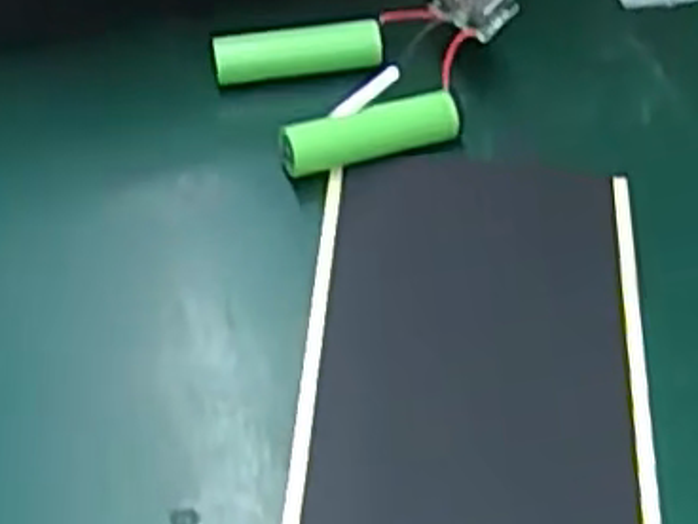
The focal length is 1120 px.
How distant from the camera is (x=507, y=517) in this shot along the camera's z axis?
1.559 feet

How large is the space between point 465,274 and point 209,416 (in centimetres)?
13.1

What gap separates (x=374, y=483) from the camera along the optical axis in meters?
0.476

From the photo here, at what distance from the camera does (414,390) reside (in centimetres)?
46.6

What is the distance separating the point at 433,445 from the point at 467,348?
46mm

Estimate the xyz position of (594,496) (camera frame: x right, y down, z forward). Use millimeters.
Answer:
(103, 98, 471)

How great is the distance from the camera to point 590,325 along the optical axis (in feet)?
1.482

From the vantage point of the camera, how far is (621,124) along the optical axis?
1.413ft

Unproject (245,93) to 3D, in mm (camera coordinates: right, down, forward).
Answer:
(-40, -66, 440)

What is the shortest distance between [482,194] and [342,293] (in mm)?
68

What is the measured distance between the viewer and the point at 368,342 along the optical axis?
45.5 cm

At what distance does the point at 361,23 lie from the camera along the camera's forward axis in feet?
1.436

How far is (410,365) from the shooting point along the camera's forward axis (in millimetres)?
461

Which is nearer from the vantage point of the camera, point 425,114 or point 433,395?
point 425,114

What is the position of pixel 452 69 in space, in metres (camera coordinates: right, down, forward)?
(0.040, -0.075, 0.431)

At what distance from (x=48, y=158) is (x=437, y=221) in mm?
152

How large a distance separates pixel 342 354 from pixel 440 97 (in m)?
0.112

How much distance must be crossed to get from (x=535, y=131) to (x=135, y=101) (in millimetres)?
155

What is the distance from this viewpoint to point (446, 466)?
474 mm

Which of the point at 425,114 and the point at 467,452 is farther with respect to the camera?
the point at 467,452
